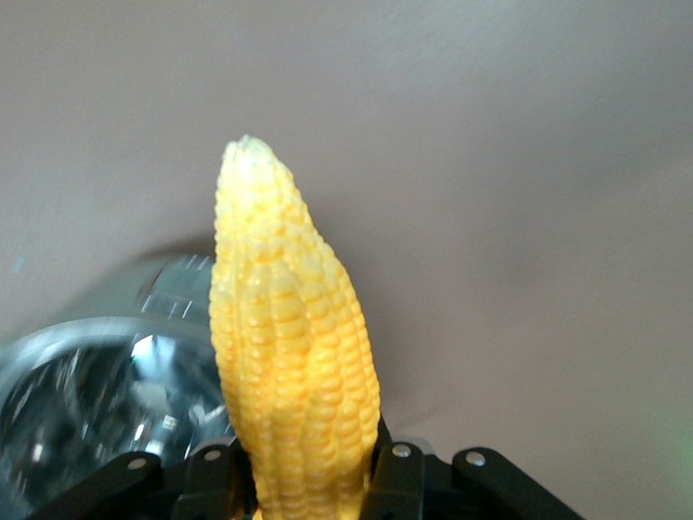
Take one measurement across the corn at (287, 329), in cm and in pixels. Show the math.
Actual size ≈ 4.0 cm
Endpoints: (213, 346), (361, 313)
Size in pixels = √((361 - 213)² + (346 - 313)²) = 152 px
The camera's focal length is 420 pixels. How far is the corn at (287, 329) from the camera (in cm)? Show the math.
Depth = focal length · actual size / size in pixels = 420 · 4.0 / 152 = 11.1 cm
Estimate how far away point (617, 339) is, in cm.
41.0
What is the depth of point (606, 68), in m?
0.330
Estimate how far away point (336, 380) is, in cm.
10.7
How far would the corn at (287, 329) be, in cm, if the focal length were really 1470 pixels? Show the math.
Depth = focal length · actual size / size in pixels = 1470 · 4.0 / 152 = 38.7 cm
